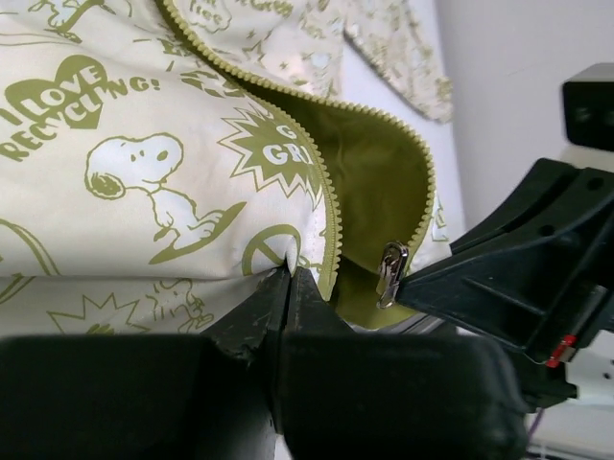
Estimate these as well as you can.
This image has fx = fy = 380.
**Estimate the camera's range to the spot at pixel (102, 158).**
Roughly 0.11 metres.

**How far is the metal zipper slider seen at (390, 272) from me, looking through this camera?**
Roughly 0.18 metres.

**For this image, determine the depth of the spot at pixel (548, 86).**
Roughly 0.65 metres.

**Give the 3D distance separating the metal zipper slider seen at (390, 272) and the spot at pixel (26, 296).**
Roughly 0.14 metres.

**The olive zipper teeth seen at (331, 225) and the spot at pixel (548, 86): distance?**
Roughly 0.68 metres.

